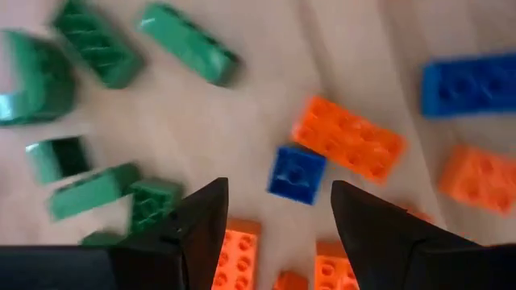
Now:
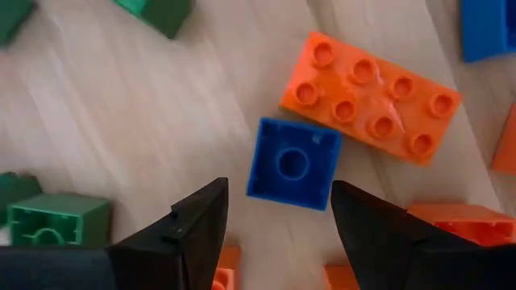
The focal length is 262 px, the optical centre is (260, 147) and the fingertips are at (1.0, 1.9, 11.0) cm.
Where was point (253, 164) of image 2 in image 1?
[270, 175]
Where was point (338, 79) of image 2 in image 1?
[327, 126]
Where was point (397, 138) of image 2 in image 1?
[363, 165]
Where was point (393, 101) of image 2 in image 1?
[361, 142]
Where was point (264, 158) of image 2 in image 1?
[279, 170]
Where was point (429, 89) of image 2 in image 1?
[385, 136]
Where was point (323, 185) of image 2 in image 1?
[314, 190]
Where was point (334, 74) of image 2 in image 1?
[326, 123]
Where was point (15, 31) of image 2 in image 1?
[131, 78]
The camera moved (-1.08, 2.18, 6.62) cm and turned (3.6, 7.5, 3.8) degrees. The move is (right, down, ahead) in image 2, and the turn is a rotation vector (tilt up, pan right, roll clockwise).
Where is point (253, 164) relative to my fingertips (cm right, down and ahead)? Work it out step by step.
Match in image 1: (270, 175)
Lens distortion: small
With the camera's turn undone = (270, 175) rotated by (-3.6, -7.5, -3.8) degrees = (238, 192)
Parallax in y = 192 − 164 = 28 px
Pixels from centre = 192 − 147 = 45 px
Depth = (focal length × move down − pixels from centre × move ahead) / parallax = (262 × 2.18 − 45 × 6.62) / 28 = (571.16 − 297.9) / 28 = 273.26 / 28 = 9.8 cm
Right of the camera = (x − centre x) × depth / focal length = (253 − 260) × 9.8 / 262 = -0.3 cm
Down from the camera = (y − centre y) × depth / focal length = (164 − 147) × 9.8 / 262 = 0.6 cm
From the fingertips = (right, down, depth) − fingertips = (-0.3, 0.6, 9.8) − (1.0, 1.9, 11.0) = (-1.3, -1.3, -1.2) cm
Is that point where the fingertips would close? maybe
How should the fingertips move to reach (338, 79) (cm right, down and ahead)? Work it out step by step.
Match in image 1: (327, 126)
Lens distortion: small
With the camera's turn undone = (327, 126) rotated by (-3.6, -7.5, -3.8) degrees = (290, 140)
Parallax in y = 140 − 79 = 61 px
Pixels from centre = 140 − 147 = -7 px
Depth = (focal length × move down − pixels from centre × move ahead) / parallax = (262 × 2.18 − (-7) × 6.62) / 61 = (571.16 − (-46.34)) / 61 = 617.5 / 61 = 10.1 cm
Right of the camera = (x − centre x) × depth / focal length = (338 − 260) × 10.1 / 262 = 3.0 cm
Down from the camera = (y − centre y) × depth / focal length = (79 − 147) × 10.1 / 262 = -2.6 cm
From the fingertips = (right, down, depth) − fingertips = (3.0, -2.6, 10.1) − (1.0, 1.9, 11.0) = (2.0, -4.5, -0.9) cm
Is that point where the fingertips would close? no
